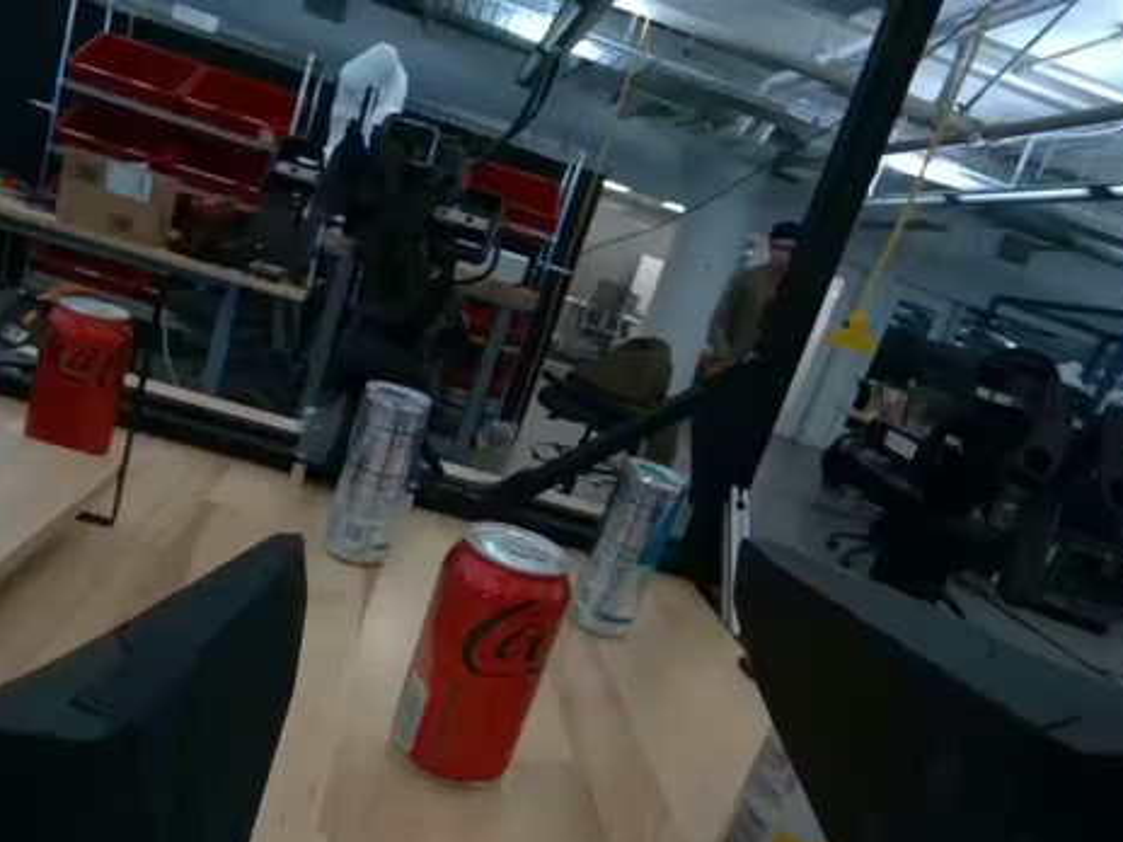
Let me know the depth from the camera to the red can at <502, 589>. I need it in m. ~0.363 metres
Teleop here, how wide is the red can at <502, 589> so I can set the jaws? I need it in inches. ~2.4 inches
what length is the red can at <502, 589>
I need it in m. ~0.127 metres
